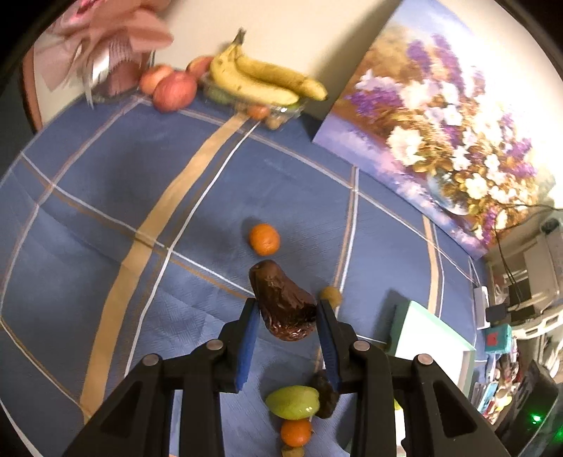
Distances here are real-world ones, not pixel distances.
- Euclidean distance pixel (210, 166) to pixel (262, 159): 78 millimeters
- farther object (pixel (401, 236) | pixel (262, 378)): Pixel (401, 236)
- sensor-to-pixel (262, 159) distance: 294 millimeters
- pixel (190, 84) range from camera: 254 millimeters
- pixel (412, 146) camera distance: 310 millimeters
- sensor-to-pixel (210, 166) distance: 258 millimeters
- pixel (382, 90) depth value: 253 millimeters
